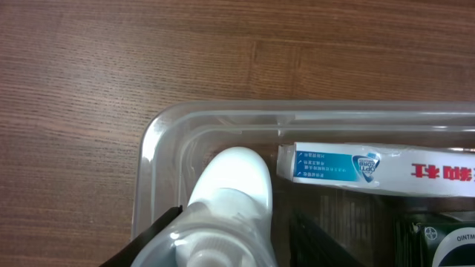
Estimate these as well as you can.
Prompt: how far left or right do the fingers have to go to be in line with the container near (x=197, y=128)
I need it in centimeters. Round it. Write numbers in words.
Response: three centimetres left

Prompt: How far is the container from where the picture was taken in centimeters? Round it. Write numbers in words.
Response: nineteen centimetres

